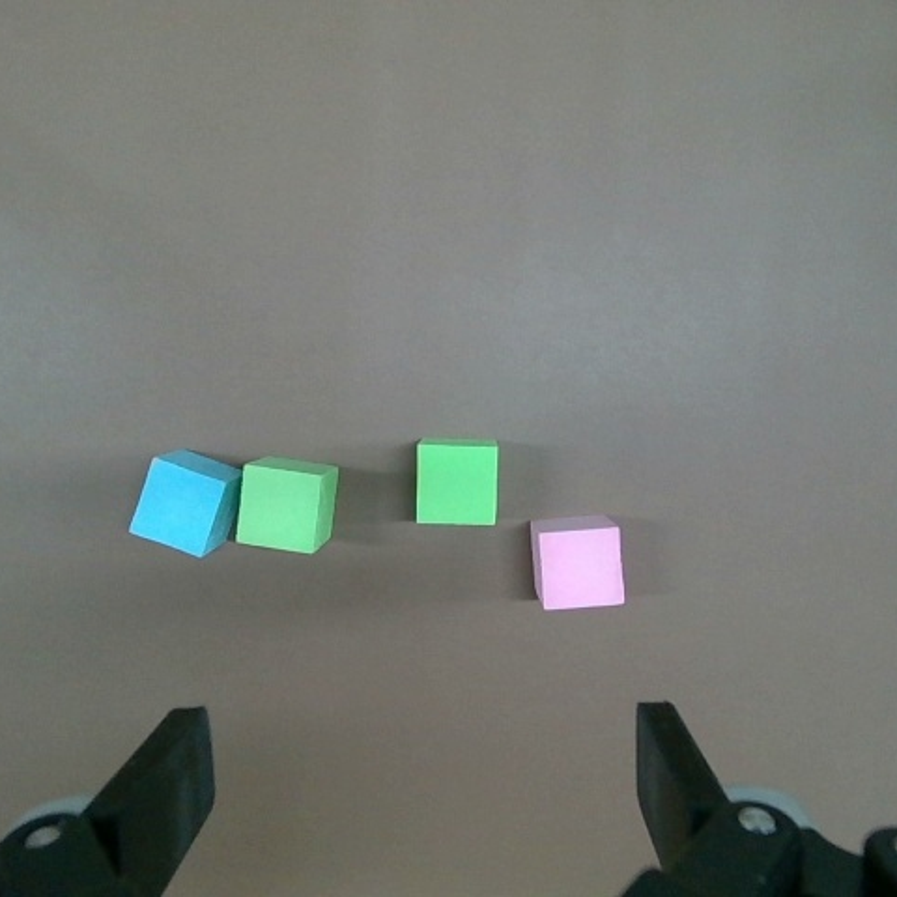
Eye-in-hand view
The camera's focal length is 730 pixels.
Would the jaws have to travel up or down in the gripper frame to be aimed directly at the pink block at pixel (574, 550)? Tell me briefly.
It's down in the gripper's frame.
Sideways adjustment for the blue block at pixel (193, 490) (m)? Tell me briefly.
I'd say 0.195 meters left.
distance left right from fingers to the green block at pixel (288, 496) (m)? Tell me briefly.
Approximately 0.123 meters left.
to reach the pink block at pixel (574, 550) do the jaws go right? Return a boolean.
True
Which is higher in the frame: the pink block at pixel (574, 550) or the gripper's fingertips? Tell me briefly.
In the frame, the pink block at pixel (574, 550) appears higher than the gripper's fingertips.
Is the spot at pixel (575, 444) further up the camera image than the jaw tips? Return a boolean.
True.
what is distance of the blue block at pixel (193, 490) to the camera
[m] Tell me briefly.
Around 0.540 meters.
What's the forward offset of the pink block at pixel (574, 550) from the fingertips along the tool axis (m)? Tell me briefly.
Approximately 0.378 meters.
